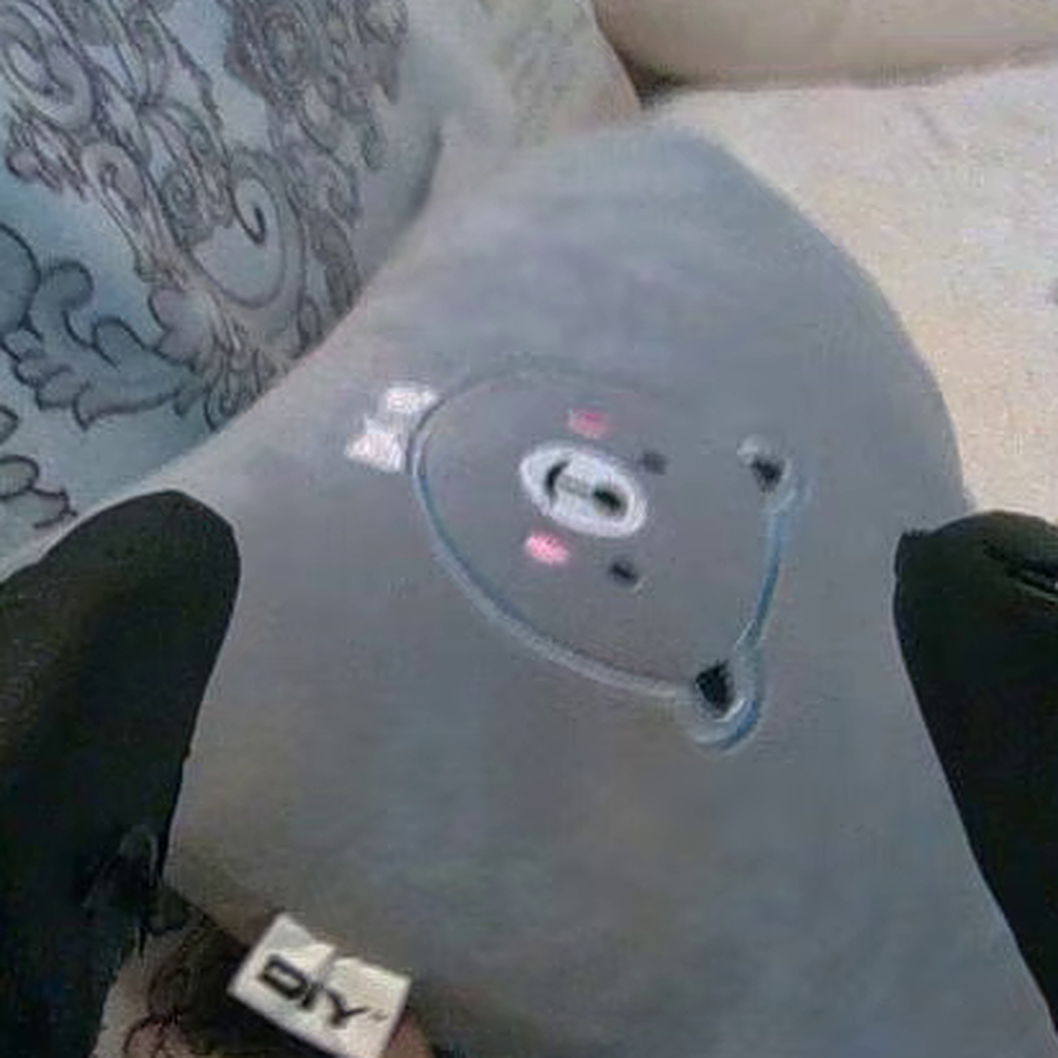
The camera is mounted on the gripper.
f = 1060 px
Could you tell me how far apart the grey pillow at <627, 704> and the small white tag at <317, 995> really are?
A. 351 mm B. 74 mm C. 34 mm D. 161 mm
B
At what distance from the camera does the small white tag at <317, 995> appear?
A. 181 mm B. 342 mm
A
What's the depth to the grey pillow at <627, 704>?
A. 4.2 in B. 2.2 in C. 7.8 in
C
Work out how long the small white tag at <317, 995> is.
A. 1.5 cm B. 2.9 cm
B
